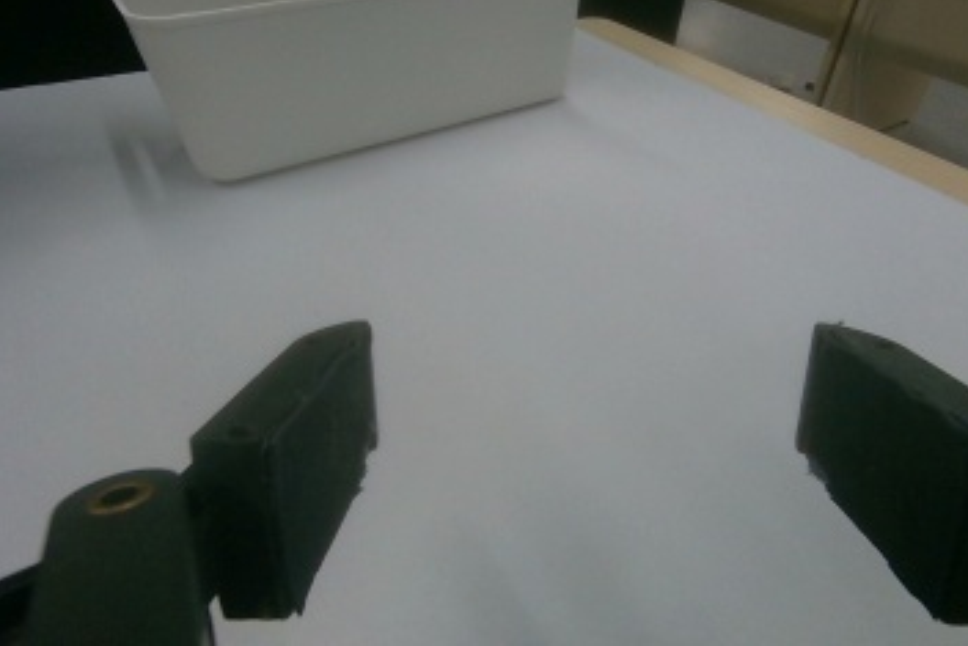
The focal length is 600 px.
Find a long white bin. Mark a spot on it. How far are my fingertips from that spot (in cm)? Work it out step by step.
Where the fingertips would meet: at (580, 350), depth ≈ 11.2 cm
Long white bin: at (303, 72), depth ≈ 33.0 cm
Forward = object depth - fingertip depth = 33.0 - 11.2 = 21.8 cm
Right of the fingertips ≈ -13.6 cm
Down from the fingertips ≈ -14.1 cm
Straight-line distance = sqrt(forward^2 + right^2 + down^2) = sqrt(21.8^2 + (-13.6)^2 + (-14.1)^2) = 29.3 cm
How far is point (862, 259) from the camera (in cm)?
31.6
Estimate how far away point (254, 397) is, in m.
0.071
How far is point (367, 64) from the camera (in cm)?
34.6
